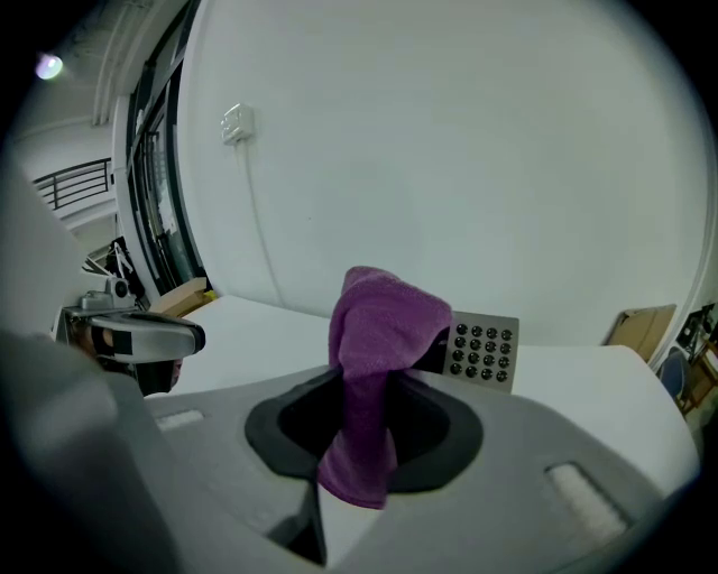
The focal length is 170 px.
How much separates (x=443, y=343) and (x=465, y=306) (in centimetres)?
25.2

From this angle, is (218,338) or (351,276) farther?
(218,338)

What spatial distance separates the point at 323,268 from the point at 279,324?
6.55 inches

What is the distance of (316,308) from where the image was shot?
461mm

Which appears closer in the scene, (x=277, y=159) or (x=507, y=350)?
(x=507, y=350)

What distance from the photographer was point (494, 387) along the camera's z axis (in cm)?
10.8

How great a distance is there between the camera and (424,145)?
235 mm

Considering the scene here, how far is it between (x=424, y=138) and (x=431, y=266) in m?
0.239

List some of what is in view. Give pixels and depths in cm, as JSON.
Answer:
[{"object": "purple cloth", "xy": [376, 326], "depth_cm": 9.8}]

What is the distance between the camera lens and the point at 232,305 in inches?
18.84

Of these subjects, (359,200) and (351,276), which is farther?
(359,200)

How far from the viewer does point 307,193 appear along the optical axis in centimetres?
33.2

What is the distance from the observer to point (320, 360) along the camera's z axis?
255 mm

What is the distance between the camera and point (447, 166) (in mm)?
240

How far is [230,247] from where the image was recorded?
470mm

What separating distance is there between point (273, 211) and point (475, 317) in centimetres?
45.5

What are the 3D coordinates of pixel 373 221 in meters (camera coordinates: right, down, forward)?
(0.024, -0.124, 0.322)

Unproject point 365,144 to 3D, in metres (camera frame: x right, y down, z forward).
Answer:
(0.008, -0.259, 0.260)
